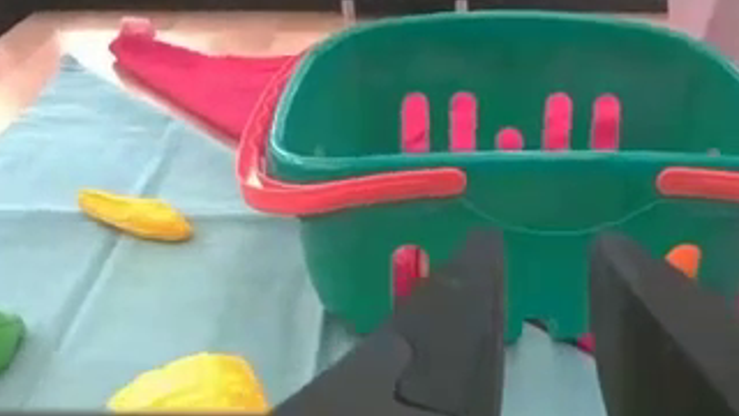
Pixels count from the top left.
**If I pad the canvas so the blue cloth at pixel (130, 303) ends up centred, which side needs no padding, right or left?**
right

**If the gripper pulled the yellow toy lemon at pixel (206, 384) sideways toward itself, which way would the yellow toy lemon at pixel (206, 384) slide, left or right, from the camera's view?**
right

